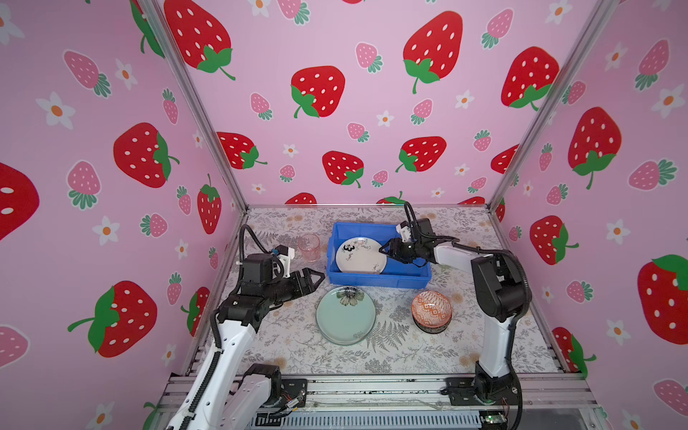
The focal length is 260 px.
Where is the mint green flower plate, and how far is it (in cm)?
(345, 315), 89.3 cm
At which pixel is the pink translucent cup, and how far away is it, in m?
(310, 247), 1.089 m
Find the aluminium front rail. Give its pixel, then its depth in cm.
(328, 402), 74.7 cm
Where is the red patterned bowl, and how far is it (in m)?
(432, 310), 0.839 m
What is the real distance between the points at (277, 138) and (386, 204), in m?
0.570
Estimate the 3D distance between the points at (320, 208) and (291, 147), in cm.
31.0
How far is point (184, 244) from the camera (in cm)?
84.7
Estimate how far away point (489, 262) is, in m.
0.564
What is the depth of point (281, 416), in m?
0.720
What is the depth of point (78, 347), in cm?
55.5
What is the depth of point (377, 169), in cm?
113.2
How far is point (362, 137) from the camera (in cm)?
101.7
